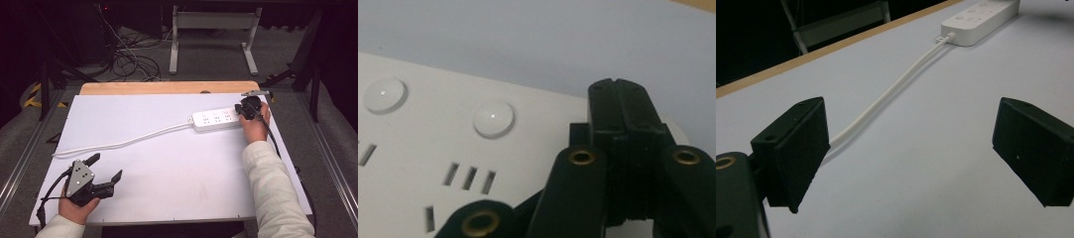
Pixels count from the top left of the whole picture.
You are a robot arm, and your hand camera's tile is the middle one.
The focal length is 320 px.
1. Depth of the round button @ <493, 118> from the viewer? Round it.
I'd say 0.11 m.
